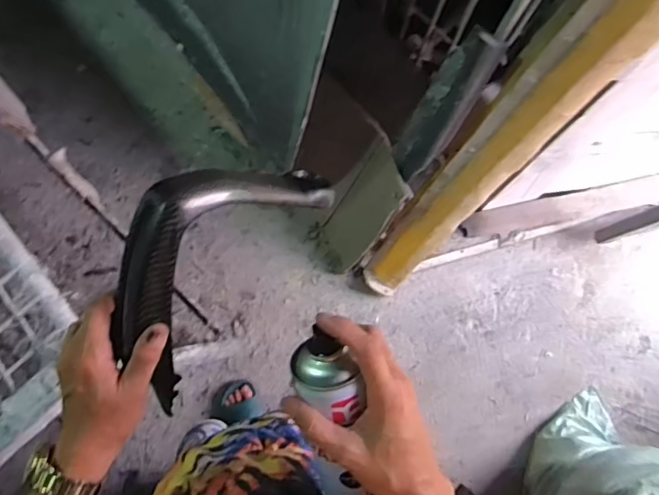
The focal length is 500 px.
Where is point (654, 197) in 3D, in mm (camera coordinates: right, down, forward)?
(990, -152, 1524)

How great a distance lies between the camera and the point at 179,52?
1.619m

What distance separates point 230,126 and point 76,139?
50.5 cm

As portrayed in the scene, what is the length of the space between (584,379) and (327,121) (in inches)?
42.73

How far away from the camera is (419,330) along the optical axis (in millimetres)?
1541

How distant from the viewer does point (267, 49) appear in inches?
48.59

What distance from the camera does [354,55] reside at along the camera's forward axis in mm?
1248

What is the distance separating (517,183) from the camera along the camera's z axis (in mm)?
1376

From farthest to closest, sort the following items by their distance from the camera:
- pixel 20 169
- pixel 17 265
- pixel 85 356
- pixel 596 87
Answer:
pixel 20 169 > pixel 596 87 > pixel 17 265 > pixel 85 356

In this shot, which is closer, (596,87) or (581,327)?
(596,87)

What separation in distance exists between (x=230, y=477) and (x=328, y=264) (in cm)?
110.6

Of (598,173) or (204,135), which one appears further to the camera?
(204,135)

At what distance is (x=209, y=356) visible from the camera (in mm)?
1222

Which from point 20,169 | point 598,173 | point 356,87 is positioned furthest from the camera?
point 20,169

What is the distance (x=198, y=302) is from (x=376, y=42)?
2.934 feet

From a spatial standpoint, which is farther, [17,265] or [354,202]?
[354,202]

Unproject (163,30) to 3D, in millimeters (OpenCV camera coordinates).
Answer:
(-545, -713, 1650)

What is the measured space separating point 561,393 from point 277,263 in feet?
3.091

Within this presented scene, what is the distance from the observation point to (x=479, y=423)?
148.7 cm

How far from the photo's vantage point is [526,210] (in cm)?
156.8

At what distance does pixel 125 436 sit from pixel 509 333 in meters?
1.345

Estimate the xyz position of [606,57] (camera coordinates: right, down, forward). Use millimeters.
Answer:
(445, -305, 804)

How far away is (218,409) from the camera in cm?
147.1
